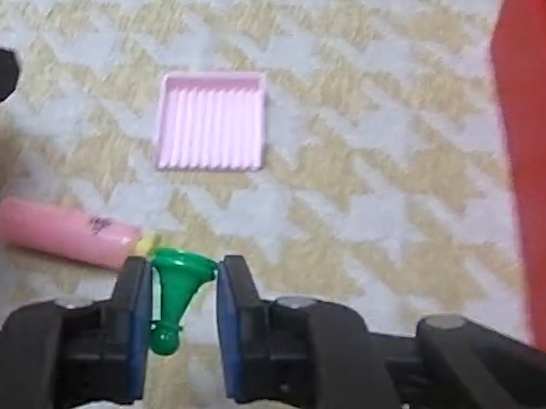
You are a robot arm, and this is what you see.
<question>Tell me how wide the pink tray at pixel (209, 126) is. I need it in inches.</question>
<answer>It measures about 1.7 inches.</answer>
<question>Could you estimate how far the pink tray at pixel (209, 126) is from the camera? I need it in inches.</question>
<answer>Approximately 11.0 inches.</answer>
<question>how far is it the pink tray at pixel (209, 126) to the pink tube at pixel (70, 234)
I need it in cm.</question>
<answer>Estimated: 7.6 centimetres.</answer>
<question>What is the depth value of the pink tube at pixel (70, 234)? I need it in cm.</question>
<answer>The depth is 23.5 centimetres.</answer>
